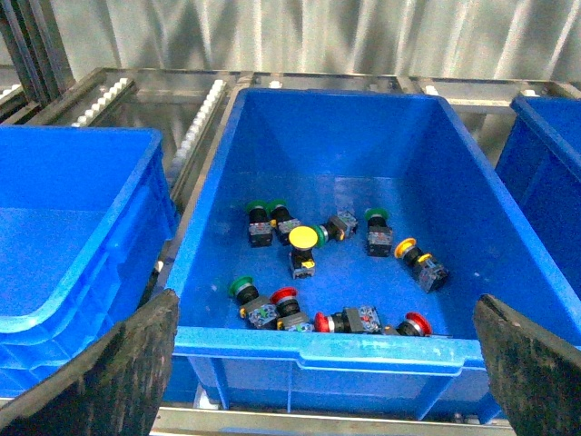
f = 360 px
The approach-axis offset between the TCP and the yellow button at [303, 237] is 0.387 m.
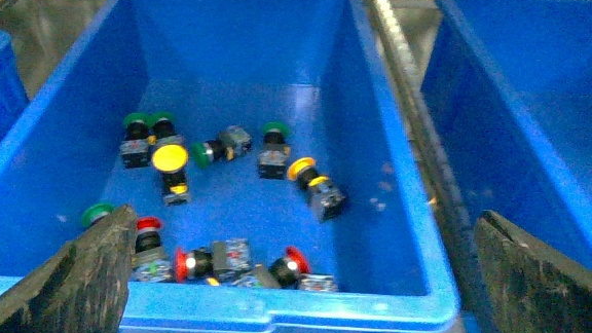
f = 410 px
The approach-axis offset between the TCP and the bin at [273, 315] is 0.073 m.
